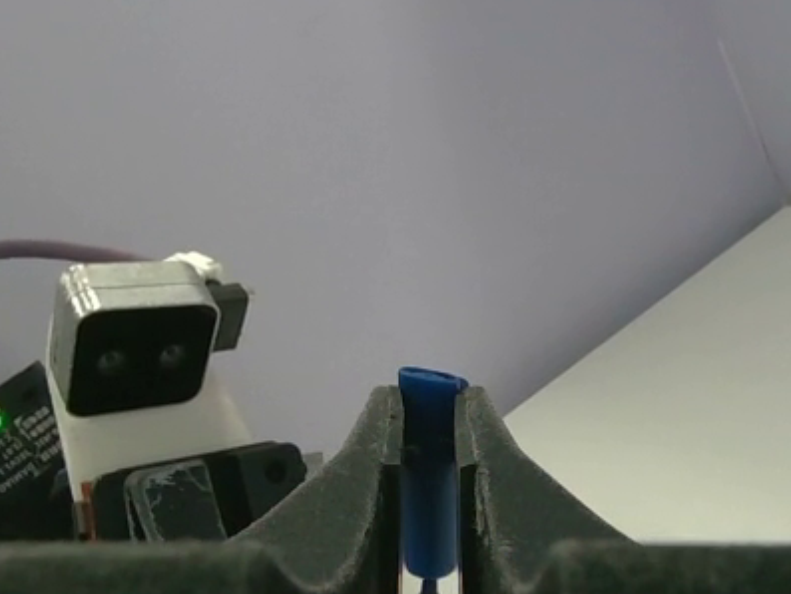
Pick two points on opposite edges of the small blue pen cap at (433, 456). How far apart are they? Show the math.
True span ≈ 3.8 cm
Edges: (433, 371), (433, 577)
Apparent span = 577 - 371 = 206 px
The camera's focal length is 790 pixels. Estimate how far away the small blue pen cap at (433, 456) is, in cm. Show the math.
Distance = focal length · true span / apparent span = 790 · 3.8 / 206 = 14.6 cm
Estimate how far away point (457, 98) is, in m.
0.797
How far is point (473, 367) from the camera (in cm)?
85.2
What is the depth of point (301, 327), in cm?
78.4
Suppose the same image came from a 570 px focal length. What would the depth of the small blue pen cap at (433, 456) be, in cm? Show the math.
Distance = focal length · true span / apparent span = 570 · 3.8 / 206 = 10.5 cm
